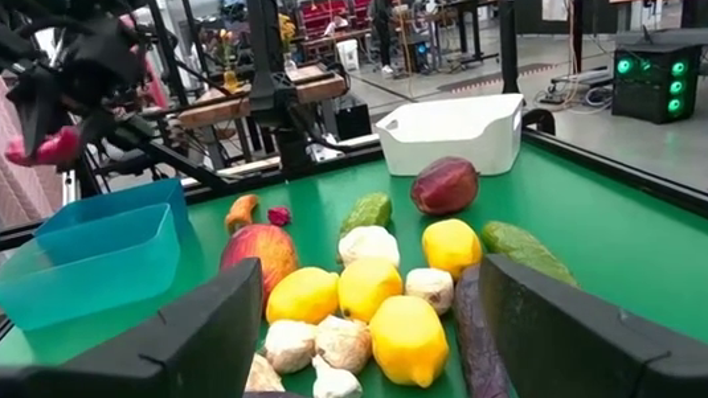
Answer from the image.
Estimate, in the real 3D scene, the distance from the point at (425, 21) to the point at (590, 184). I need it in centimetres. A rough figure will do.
About 470 cm.
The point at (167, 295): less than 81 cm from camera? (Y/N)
Y
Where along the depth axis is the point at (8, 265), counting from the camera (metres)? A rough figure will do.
0.49 m from the camera.
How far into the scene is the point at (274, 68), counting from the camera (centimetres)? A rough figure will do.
It's 70 cm away.
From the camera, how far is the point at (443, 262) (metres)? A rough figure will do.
Close to 0.39 m.
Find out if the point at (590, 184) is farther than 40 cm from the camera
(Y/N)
Y
